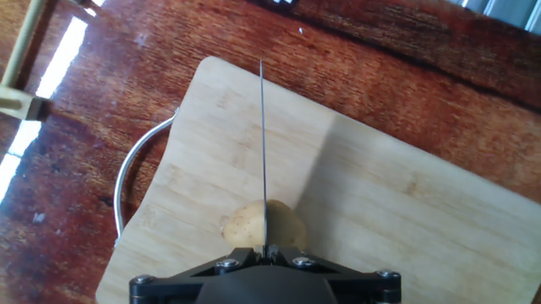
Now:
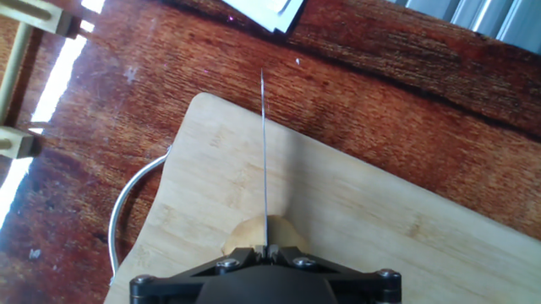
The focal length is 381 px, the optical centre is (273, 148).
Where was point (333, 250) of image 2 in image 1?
[334, 208]
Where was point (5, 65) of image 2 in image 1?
[18, 30]
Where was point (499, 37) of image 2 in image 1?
[485, 12]
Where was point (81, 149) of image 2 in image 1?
[89, 112]
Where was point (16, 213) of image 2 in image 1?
[21, 176]
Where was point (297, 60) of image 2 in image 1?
[300, 29]
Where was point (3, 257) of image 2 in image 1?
[7, 221]
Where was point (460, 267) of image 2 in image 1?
[454, 223]
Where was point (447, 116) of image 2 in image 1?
[440, 83]
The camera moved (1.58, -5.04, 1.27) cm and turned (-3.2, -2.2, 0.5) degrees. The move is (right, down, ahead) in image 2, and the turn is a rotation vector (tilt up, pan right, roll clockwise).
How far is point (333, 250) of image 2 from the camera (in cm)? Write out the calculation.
Same point in image 1: (334, 208)
Lens distortion: small
Without the rotation = (334, 208) rotated by (3.2, 2.2, -0.5) degrees = (349, 186)
Disparity in y = 186 − 250 = -64 px
Pixels from centre = 186 − 148 = 38 px
Depth = (focal length × move down − pixels from centre × move ahead) / disparity = (381 × (-5.04) − 38 × 1.27) / (-64) = (-1920.24 − 48.26) / (-64) = -1968.5 / (-64) = 30.8 cm
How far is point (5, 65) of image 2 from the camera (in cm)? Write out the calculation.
Same point in image 1: (18, 30)
Lens distortion: small
Without the rotation = (18, 30) rotated by (3.2, 2.2, -0.5) degrees = (33, 12)
Disparity in y = 12 − 65 = -53 px
Pixels from centre = 12 − 148 = -136 px
Depth = (focal length × move down − pixels from centre × move ahead) / disparity = (381 × (-5.04) − (-136) × 1.27) / (-53) = (-1920.24 − (-172.72)) / (-53) = -1747.52 / (-53) = 33.0 cm
